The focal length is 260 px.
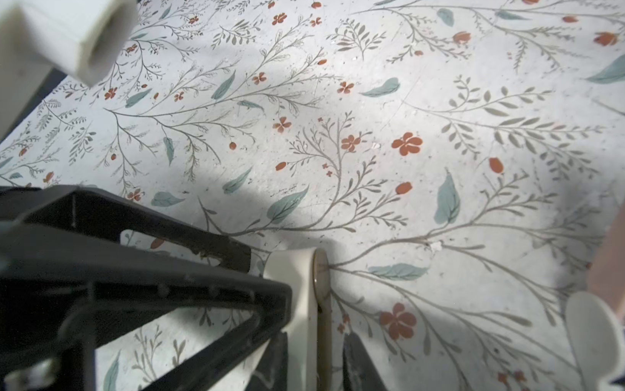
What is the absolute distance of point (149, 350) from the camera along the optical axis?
0.494ft

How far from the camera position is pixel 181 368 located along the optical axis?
83 mm

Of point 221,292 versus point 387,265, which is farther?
point 387,265

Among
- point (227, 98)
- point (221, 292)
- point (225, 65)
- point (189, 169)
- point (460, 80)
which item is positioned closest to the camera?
point (221, 292)

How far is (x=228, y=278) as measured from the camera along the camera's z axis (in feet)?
0.267

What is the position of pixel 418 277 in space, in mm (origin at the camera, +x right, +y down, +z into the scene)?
(53, 38, 126)

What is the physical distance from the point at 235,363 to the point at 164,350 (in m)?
0.087

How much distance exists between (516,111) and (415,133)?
0.057 m

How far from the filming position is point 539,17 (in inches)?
6.83

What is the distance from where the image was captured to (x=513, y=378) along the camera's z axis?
10.0cm

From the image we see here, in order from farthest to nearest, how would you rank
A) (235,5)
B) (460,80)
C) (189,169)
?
(235,5)
(189,169)
(460,80)

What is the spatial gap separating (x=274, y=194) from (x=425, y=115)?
0.110 m

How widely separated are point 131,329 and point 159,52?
303 mm

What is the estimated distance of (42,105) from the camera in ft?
1.115

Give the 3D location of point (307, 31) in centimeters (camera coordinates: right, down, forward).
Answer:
(-0.4, -14.4, 24.4)

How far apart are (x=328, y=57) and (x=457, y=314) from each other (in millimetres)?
197

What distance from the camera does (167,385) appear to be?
79mm

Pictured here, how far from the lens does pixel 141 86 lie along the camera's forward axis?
0.288 metres

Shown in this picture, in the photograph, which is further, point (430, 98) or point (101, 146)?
point (101, 146)

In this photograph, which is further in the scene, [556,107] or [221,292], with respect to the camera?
[556,107]

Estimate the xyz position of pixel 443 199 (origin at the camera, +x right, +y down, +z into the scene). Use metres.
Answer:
(0.072, 0.002, 0.139)

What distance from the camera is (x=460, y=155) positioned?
14.7 cm

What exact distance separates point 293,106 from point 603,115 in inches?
7.26
